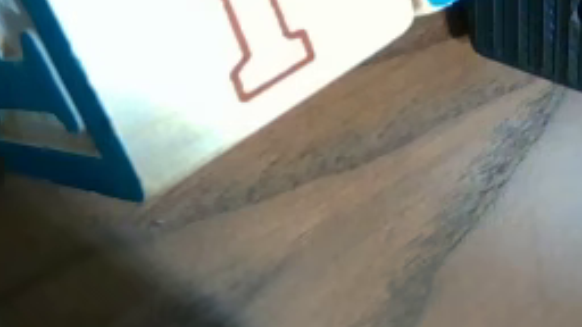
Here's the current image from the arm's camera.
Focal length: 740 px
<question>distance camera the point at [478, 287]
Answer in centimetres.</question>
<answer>Roughly 12 cm</answer>
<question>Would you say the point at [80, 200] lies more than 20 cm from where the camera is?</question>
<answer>No</answer>
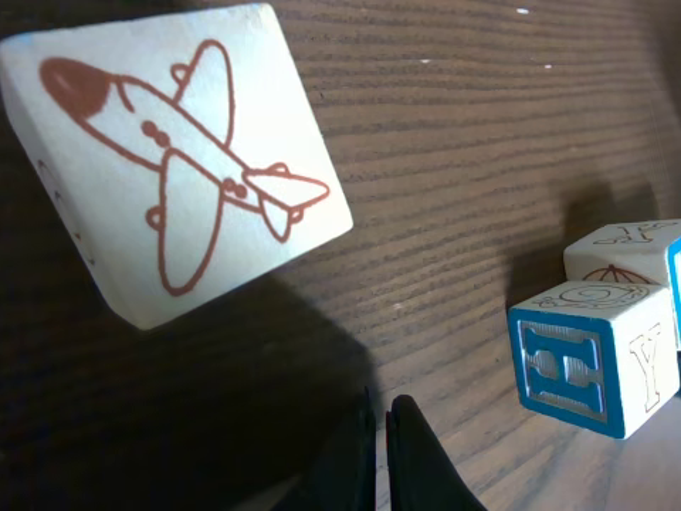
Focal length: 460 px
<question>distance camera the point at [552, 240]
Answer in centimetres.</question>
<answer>Roughly 13 cm</answer>
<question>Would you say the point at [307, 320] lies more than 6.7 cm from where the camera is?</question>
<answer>Yes</answer>
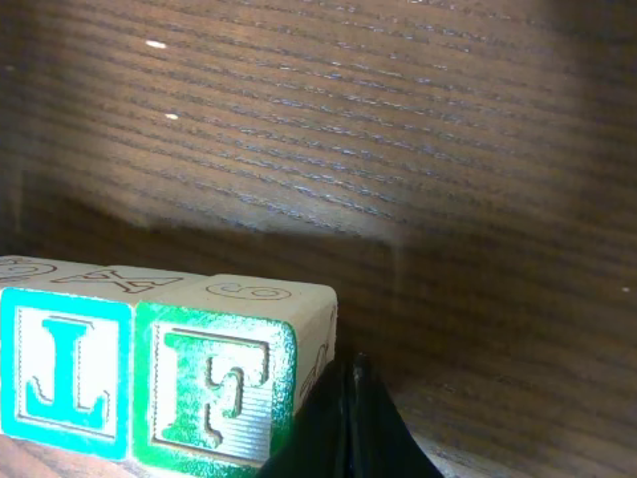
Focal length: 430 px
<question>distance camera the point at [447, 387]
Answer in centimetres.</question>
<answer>Roughly 9 cm</answer>
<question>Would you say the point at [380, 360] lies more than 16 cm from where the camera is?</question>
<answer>No</answer>
